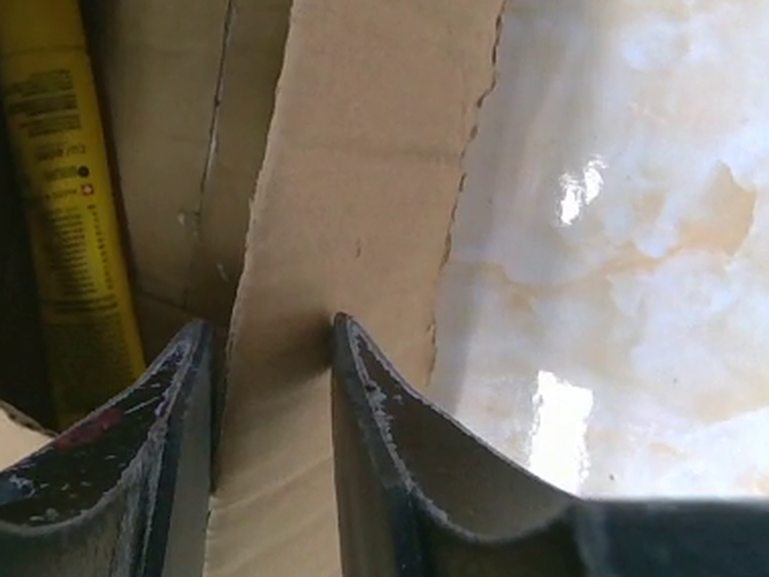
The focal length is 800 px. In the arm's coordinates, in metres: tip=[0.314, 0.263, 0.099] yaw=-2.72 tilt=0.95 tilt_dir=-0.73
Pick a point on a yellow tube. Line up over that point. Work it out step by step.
Yellow tube: at (65, 205)
Spot straight below the gripper: (429, 294)
Offset right in the image ≈ -0.088 m
Offset up in the image ≈ 0.024 m
Image right, in the arm's axes = (cos(yaw), sin(yaw)) = (cos(-2.72), sin(-2.72)) = (-0.912, -0.409)
Image up, in the arm's axes = (-sin(yaw), cos(yaw)) = (0.409, -0.912)
Move = offset right × image right + offset up × image up = -0.088 × (-0.912, -0.409) + 0.024 × (0.409, -0.912) = (0.090, 0.014) m
New position = tip + move = (0.314, 0.263) + (0.090, 0.014) = (0.404, 0.277) m
Distance to move = √(0.090² + 0.014²) = 0.091 m
Lined up before moving (within 0.02 m)? 0.091 ≥ 0.02, so no
